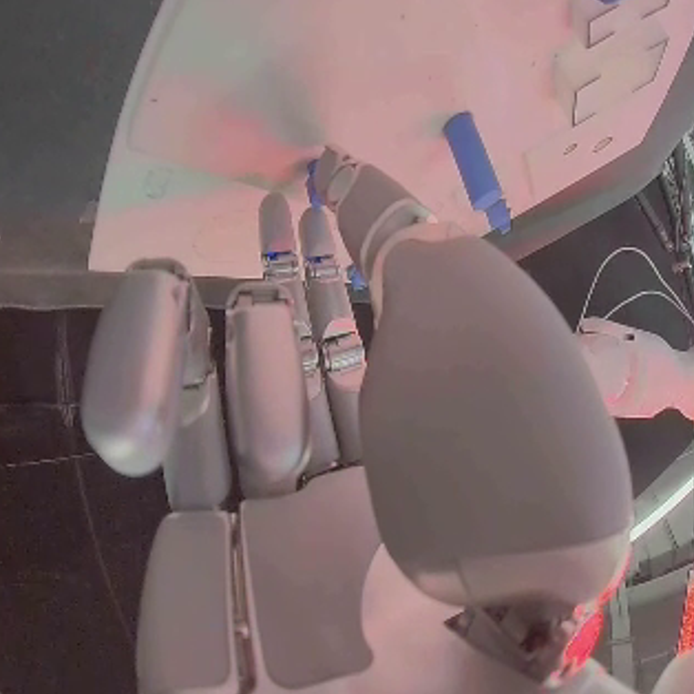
What is the distance between the camera and the blue peg near (474, 169)?
It's 118mm away.
How far is the point at (162, 142) from me, looking through this camera?
Maybe 92mm.
Camera-to-point at (379, 118) range?
That's 124mm.
Find the depth of the point at (602, 47).
76mm from the camera.
the depth at the point at (237, 96)?
I'd estimate 90mm.
